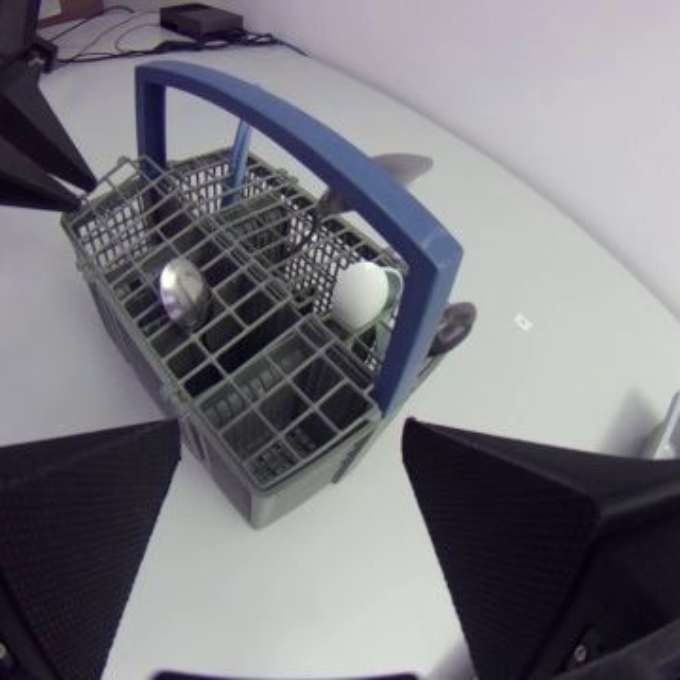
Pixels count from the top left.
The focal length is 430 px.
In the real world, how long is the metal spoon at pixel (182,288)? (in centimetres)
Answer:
3.3 centimeters, roughly.
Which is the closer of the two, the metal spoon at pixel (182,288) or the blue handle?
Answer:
It's the blue handle.
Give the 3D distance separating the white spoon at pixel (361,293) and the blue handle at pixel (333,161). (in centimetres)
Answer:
The distance is about 8.0 centimeters.
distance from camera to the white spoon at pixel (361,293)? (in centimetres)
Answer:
Estimated at 20.3 centimeters.
